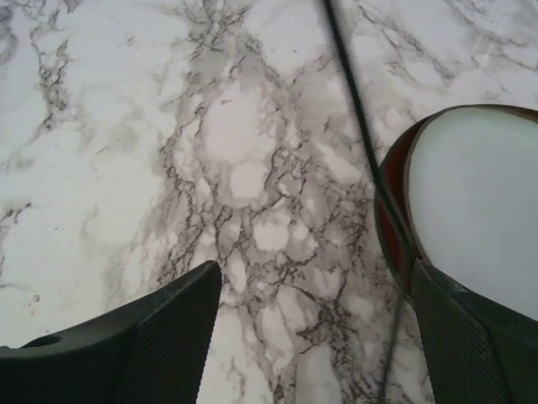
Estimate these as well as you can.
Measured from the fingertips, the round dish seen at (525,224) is 157 millimeters away.
